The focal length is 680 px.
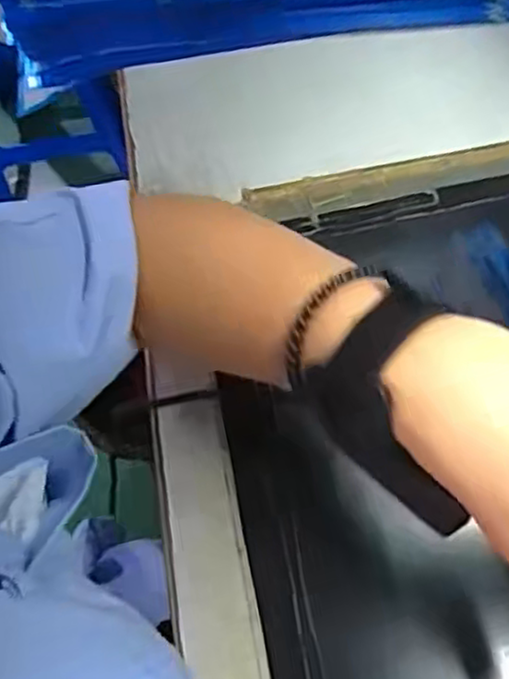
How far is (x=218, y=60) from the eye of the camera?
1.800 feet

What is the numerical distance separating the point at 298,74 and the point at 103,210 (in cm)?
31.6

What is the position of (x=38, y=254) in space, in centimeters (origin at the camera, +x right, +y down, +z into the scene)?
(-8.8, -3.9, 29.9)

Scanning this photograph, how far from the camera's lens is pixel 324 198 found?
470mm

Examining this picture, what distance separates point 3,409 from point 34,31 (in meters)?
0.363

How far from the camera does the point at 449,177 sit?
47.0cm

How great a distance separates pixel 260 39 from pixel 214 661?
0.437 metres

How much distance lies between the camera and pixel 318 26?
1.733 feet

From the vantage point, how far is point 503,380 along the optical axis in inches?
8.76

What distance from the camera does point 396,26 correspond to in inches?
20.82

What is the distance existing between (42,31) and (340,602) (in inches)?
17.78

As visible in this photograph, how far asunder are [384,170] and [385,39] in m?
0.147

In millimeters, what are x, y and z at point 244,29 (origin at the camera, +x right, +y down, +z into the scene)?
(-9, -255, 527)

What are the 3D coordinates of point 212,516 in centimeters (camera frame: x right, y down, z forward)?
(-1.8, 8.8, 38.5)

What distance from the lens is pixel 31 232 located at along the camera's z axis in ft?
1.002

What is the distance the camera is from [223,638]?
1.210 ft

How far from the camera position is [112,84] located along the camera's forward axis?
1.826ft
